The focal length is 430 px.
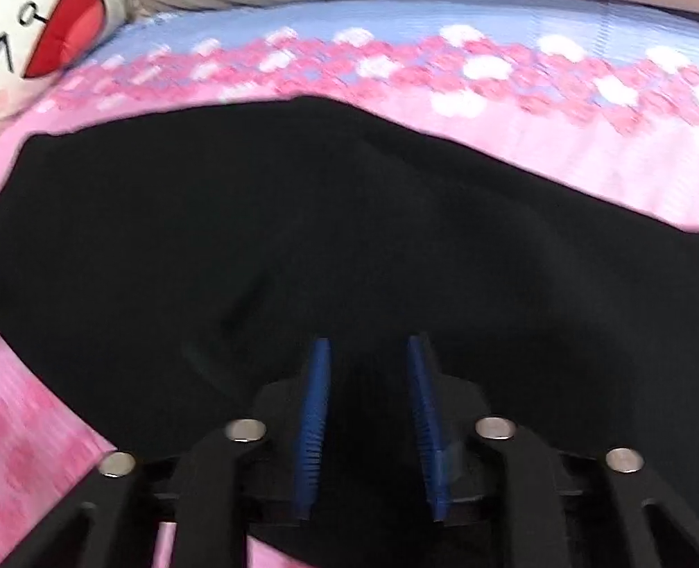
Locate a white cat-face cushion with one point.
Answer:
(16, 31)

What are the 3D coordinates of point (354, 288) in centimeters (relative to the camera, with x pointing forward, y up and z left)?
(18.1, -0.2, -0.2)

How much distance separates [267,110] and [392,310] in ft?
0.50

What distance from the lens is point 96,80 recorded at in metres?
0.48

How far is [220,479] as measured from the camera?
0.07 metres

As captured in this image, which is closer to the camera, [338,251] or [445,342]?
[445,342]

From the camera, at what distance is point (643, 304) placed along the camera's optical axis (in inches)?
5.88

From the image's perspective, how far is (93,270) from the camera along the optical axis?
23.6 cm

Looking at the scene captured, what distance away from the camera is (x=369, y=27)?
0.37m

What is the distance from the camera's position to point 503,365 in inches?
5.89

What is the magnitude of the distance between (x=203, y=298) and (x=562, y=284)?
0.16m

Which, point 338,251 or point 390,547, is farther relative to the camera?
point 338,251

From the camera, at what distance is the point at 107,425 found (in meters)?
0.18

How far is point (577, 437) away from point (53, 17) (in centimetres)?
79.0

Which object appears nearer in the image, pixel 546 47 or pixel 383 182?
pixel 383 182

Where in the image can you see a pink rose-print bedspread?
[3,441]

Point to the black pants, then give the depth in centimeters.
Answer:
(433, 247), 17.9 centimeters

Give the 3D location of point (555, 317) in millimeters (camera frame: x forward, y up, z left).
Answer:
(152, -14, -79)

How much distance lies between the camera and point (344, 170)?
209 millimetres

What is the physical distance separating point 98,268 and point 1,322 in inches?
4.08
